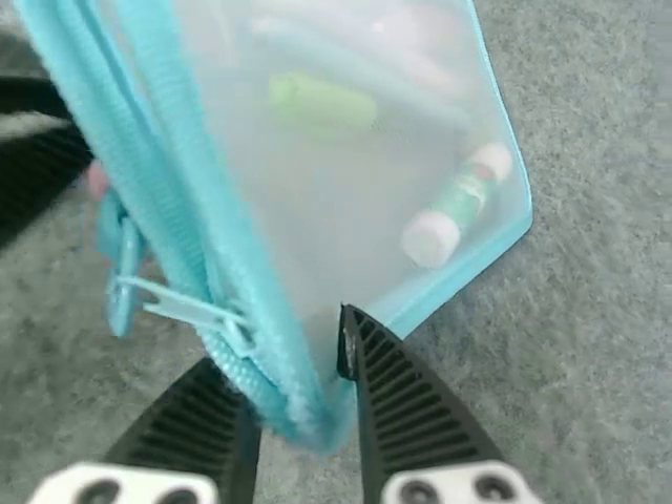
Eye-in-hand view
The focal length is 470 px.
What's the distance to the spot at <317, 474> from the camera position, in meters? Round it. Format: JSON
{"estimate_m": 0.21}
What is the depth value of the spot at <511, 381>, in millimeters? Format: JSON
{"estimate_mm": 230}
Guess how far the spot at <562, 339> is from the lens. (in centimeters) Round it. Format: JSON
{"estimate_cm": 24}
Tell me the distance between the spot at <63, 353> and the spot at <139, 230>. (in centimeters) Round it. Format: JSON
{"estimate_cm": 13}
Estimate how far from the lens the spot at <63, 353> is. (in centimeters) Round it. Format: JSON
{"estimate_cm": 20}
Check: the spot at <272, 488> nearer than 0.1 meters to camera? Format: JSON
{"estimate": false}
